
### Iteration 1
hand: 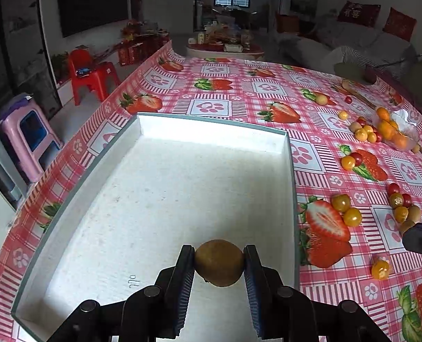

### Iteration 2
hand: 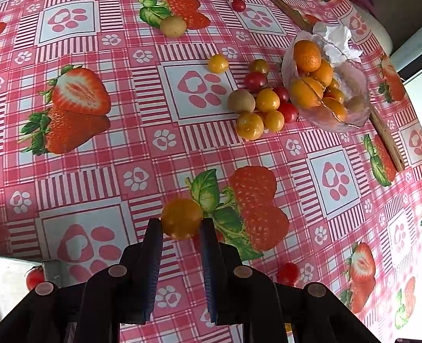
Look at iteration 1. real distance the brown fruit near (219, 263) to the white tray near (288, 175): 14.0 cm
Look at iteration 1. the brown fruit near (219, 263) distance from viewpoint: 10.2 cm
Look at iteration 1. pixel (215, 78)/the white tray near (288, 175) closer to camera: the white tray near (288, 175)
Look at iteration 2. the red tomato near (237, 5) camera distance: 27.0 cm
